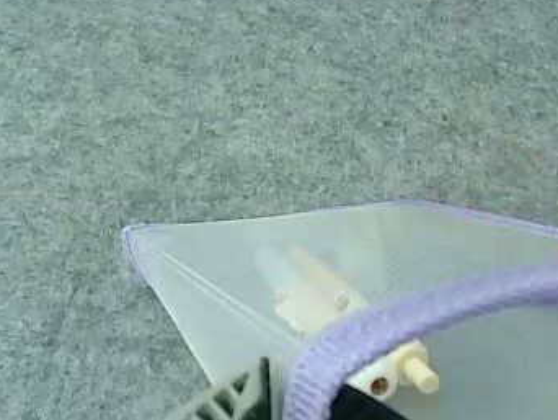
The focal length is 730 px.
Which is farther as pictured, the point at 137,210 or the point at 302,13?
the point at 302,13

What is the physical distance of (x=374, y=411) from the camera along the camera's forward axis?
0.388 feet

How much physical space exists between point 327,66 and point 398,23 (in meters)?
0.05

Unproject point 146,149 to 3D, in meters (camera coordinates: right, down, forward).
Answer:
(-0.058, -0.026, 0.333)

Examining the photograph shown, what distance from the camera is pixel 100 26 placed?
1.192ft

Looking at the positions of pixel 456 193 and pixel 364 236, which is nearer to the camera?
pixel 364 236

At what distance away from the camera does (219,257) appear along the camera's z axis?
0.29m

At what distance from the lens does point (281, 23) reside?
377mm

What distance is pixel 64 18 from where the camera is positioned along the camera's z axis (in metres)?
0.36

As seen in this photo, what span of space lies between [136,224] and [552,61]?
23.1 centimetres

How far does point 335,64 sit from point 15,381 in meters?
0.21

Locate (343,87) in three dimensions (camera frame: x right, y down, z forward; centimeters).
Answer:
(3.2, -5.9, 36.2)

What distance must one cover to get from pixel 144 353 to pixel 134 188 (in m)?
0.07

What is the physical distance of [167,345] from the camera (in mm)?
290

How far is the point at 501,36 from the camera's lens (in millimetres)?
390

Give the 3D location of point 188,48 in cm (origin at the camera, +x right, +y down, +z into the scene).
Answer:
(-4.3, -7.7, 36.3)

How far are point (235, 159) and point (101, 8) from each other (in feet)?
0.34

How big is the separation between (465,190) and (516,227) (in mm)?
29

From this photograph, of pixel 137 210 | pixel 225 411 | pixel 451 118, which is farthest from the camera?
pixel 451 118

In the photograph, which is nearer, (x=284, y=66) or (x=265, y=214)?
(x=265, y=214)

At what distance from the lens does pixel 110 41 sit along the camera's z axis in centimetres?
35.9

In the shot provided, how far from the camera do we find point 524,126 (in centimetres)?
36.2

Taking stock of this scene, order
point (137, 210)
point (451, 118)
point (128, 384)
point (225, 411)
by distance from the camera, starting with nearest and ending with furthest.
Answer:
point (225, 411)
point (128, 384)
point (137, 210)
point (451, 118)
